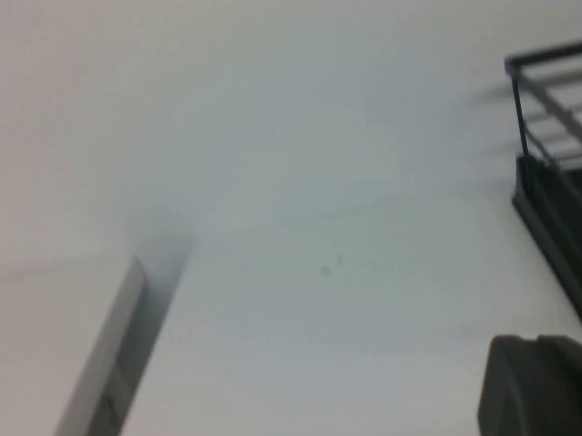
Point <335, 249> is how far from the camera? Roughly is fine.
=> 570 mm or so.
Camera-to-point <171, 268> range? Roughly is fine.
=> Close to 669 mm.
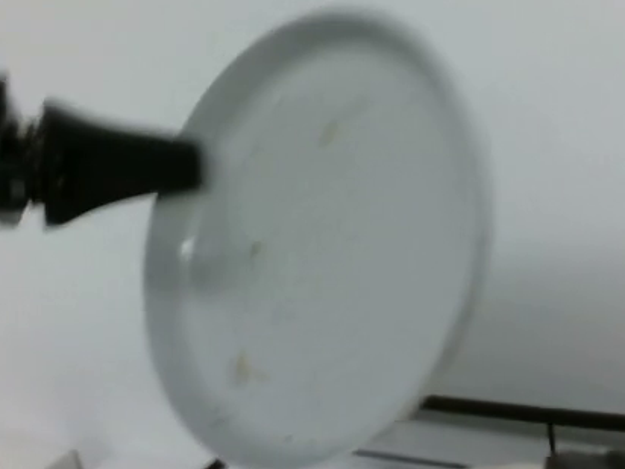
Point <540, 208> is how far from the camera? Roughly is fine.
=> 568 mm or so.
Camera-to-point <480, 87> range? Roughly is fine.
=> Close to 562 mm.
